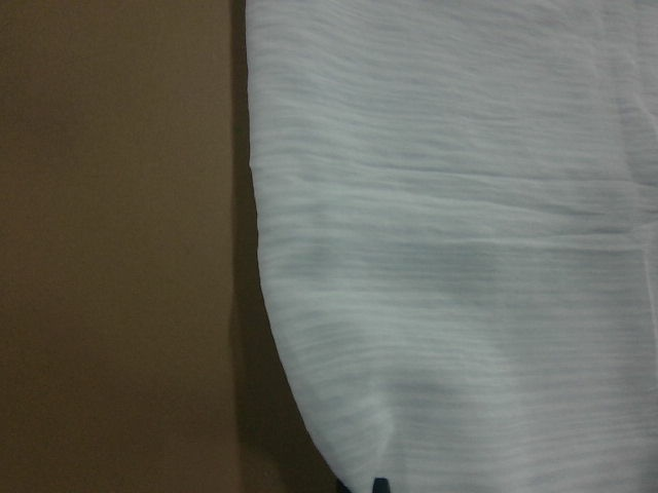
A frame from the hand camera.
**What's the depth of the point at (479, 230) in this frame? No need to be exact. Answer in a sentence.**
It's roughly 20 centimetres from the lens.

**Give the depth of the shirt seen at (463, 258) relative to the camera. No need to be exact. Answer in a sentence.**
It's roughly 19 centimetres from the lens.

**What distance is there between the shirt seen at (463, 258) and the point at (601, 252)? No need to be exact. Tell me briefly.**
Somewhere around 7 centimetres.

